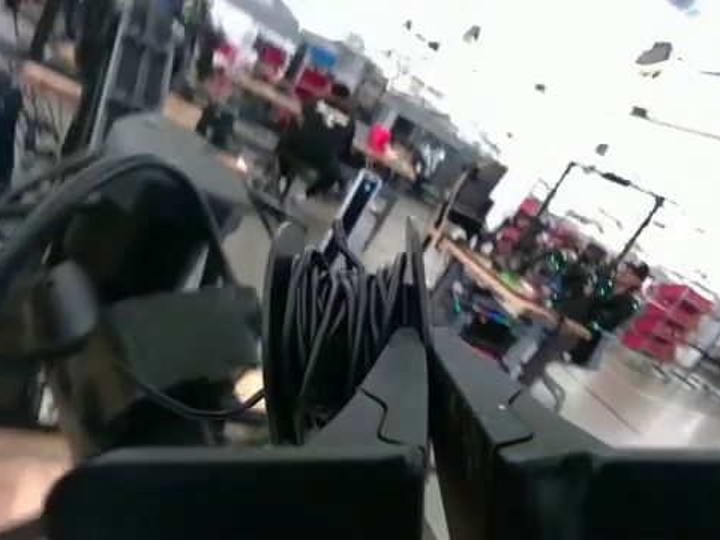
[request] camera to the coil @ (345, 333) distance pls
[a] 0.22 m
[b] 0.11 m
[c] 0.06 m
[d] 0.43 m
[reply] b
[request] What's the z-distance of the point at (624, 290) from the camera?
[a] 3.44 m
[b] 5.35 m
[reply] a
[request] I'm wondering how far the coil @ (345, 333) is from the point at (716, 300).
[a] 6.12 m
[b] 12.36 m
[reply] a
